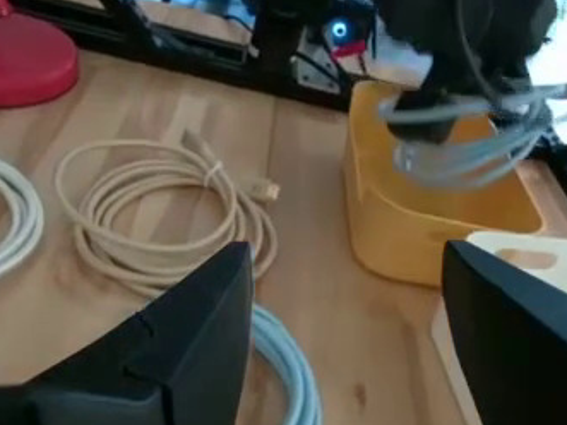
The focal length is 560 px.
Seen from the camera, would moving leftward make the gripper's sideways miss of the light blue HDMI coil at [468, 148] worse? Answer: Yes
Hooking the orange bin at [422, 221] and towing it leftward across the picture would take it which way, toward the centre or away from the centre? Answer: Toward the centre
